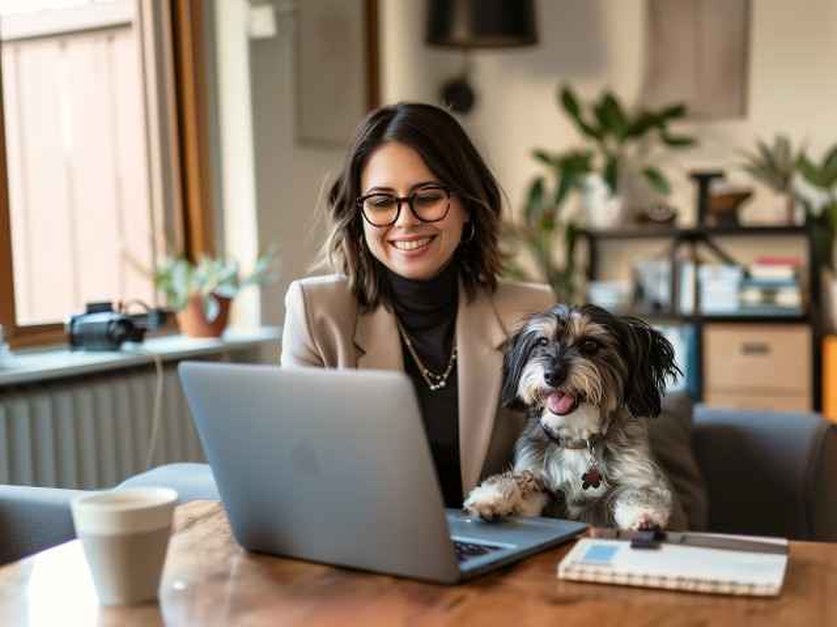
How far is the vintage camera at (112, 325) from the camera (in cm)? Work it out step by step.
Edge pixels: (66, 327), (166, 323)
Physical span ≈ 29.6 cm
Apparent span = √((166 − 66)² + (327 − 323)²) = 100 px
Focal length ≈ 1010 px
Distance = focal length × physical span ÷ apparent span = 1010 × 29.6 ÷ 100 = 299.0 cm
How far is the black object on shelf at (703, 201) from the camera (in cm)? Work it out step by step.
Edge pixels: (702, 169), (704, 226)
Physical span ≈ 27.7 cm
Apparent span = √((704 − 702)² + (226 − 169)²) = 57 px
Distance = focal length × physical span ÷ apparent span = 1010 × 27.7 ÷ 57 = 490.8 cm
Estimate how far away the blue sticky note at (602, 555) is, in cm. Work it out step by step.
Edge pixels: (585, 551), (616, 552)
Physical span ≈ 3.5 cm
Apparent span = √((616 − 585)² + (552 − 551)²) = 31 px
Distance = focal length × physical span ÷ apparent span = 1010 × 3.5 ÷ 31 = 114.0 cm
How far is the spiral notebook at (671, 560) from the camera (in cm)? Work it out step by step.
Edge pixels: (565, 554), (787, 570)
Physical span ≈ 24.0 cm
Apparent span = √((787 − 565)² + (570 − 554)²) = 223 px
Distance = focal length × physical span ÷ apparent span = 1010 × 24.0 ÷ 223 = 108.7 cm
